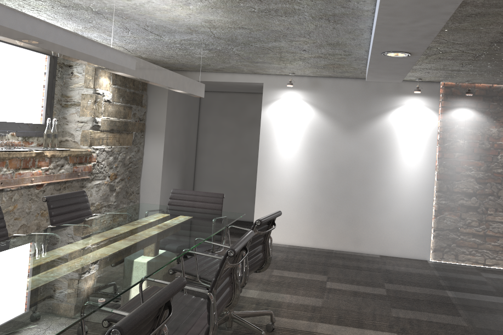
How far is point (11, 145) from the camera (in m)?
4.173
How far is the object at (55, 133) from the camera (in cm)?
469.4
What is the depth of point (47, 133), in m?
4.566
